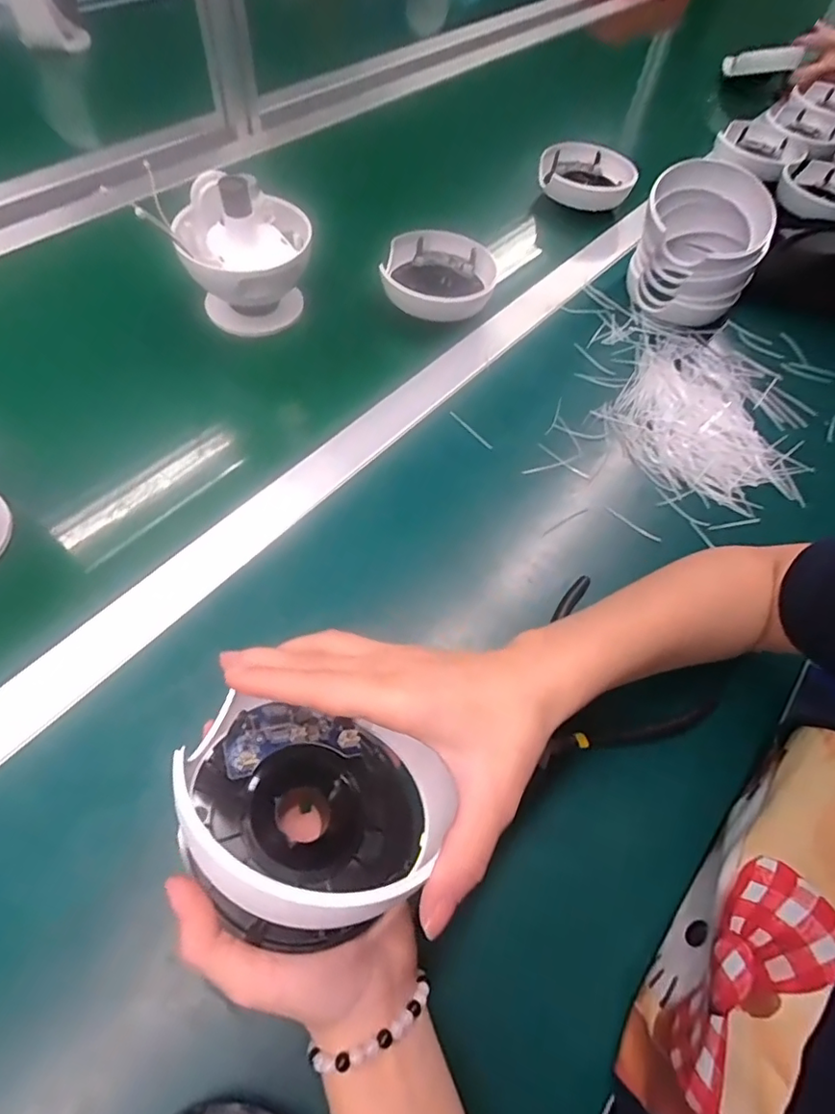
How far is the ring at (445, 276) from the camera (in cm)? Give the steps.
Edges: (379, 274), (497, 274)
True size ≈ 12.2 cm
Size in the image = 497 − 379 = 118 px
Focal length ≈ 550 px
Distance from the camera = focal length × true size ÷ size in the image = 550 × 12.2 ÷ 118 = 56.9 cm
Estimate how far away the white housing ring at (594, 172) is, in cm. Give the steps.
Edges: (538, 176), (638, 176)
True size ≈ 12.8 cm
Size in the image = 638 − 538 = 100 px
Distance from the camera = focal length × true size ÷ size in the image = 550 × 12.8 ÷ 100 = 70.4 cm
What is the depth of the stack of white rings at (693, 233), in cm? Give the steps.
Edges: (726, 161), (676, 329)
True size ≈ 18.2 cm
Size in the image = √((726 − 676)² + (329 − 161)²) = 175 px
Distance from the camera = focal length × true size ÷ size in the image = 550 × 18.2 ÷ 175 = 57.2 cm
